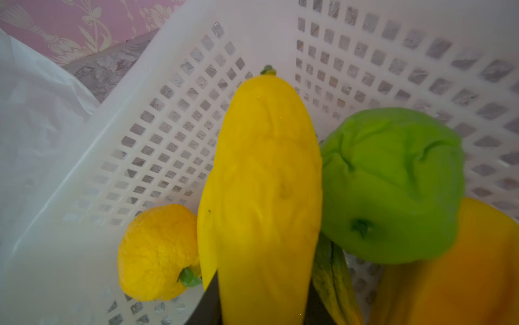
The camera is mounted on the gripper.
Would the small dimpled yellow fruit at x=157, y=253 need a longer hook than the green toy apple at x=393, y=183 to pull it in to the camera?
Answer:
yes
If I tell a helper to swap the green toy apple at x=393, y=183 with the small dimpled yellow fruit at x=157, y=253, in which direction would they carry the green toy apple at x=393, y=183 across the image, right or left?
Answer:
left
Suppose the green toy apple at x=393, y=183 stays put and the gripper edges right from the camera's view. Does the gap between them shrink?
Answer:
yes
For the longest reach from an image edge to the rigid white perforated plastic basket at x=168, y=135, should the arm enter from the left or right edge?
Answer:
right
Suppose the small dimpled yellow fruit at x=157, y=253 and the green toy apple at x=393, y=183 traded spots. Would the small dimpled yellow fruit at x=157, y=253 then be nearer the camera than the green toy apple at x=393, y=183?
Answer:
yes
